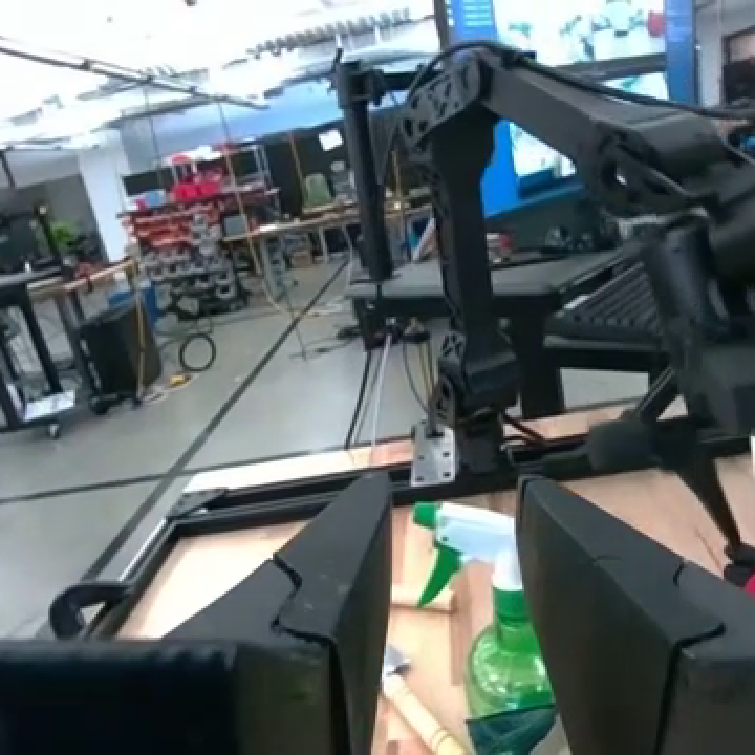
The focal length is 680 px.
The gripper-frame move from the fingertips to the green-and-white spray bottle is 6 centimetres right, 26 centimetres down and 23 centimetres forward.
